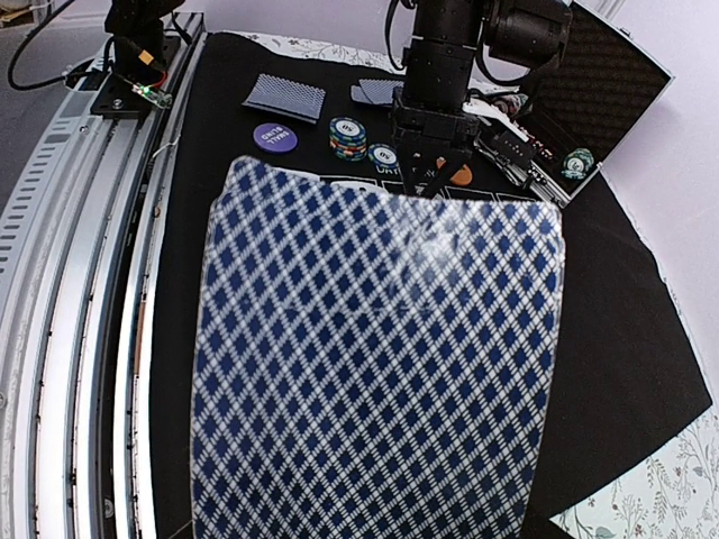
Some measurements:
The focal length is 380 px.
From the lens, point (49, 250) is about 24 centimetres away.
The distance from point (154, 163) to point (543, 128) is 57 centimetres.
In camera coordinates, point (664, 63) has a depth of 47 centimetres.
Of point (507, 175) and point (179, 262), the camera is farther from point (507, 175).
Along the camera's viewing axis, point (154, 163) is 34 centimetres out.
